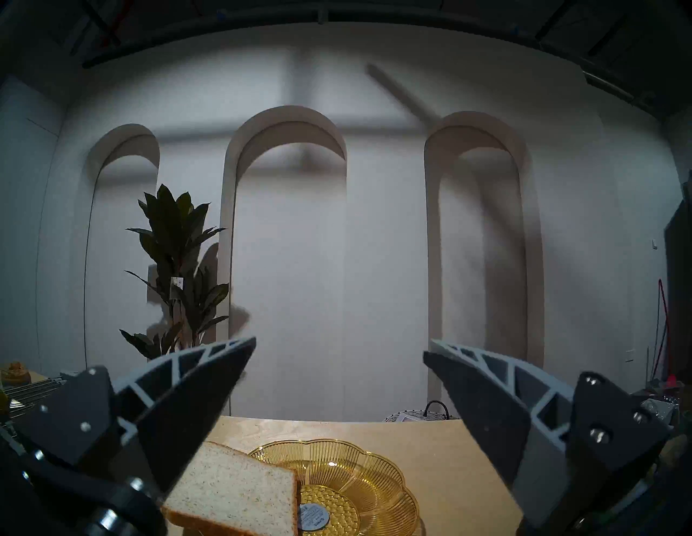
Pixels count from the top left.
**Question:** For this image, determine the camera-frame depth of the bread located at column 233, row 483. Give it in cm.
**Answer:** That's 23.9 cm.

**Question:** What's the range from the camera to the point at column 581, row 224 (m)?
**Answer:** It's 1.592 m away.

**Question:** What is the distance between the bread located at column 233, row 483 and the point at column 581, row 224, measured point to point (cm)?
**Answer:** Approximately 230.4 cm.

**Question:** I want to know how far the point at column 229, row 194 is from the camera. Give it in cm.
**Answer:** The depth is 171.6 cm.

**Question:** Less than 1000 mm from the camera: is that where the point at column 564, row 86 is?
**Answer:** no

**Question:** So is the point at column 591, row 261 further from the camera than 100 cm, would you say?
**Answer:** yes

